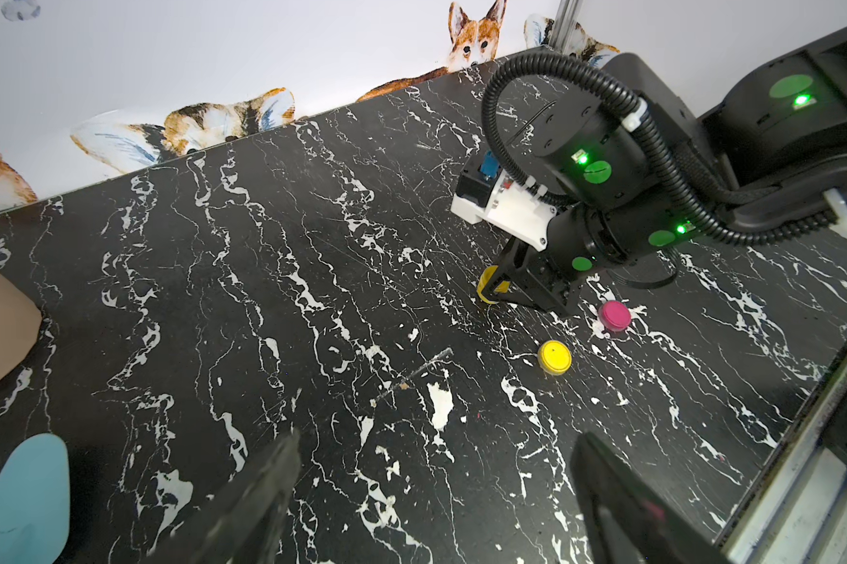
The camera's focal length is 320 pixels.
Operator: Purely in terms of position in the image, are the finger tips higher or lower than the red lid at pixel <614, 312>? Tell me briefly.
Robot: The finger tips are lower in the image.
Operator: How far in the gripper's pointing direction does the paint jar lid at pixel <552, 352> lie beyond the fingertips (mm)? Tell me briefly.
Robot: Roughly 212 millimeters.
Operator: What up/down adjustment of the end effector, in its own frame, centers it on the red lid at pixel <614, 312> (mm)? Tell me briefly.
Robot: The gripper should go 129 millimeters down.
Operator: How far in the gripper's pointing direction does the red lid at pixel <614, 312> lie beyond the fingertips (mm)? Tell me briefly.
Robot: Roughly 258 millimeters.
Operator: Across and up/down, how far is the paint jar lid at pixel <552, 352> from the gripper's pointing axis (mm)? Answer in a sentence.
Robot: It's 124 millimeters right and 147 millimeters down in the gripper's frame.
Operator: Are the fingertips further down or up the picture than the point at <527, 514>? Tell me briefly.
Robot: In the picture, the fingertips appear further up.
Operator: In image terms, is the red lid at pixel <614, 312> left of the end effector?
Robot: No.
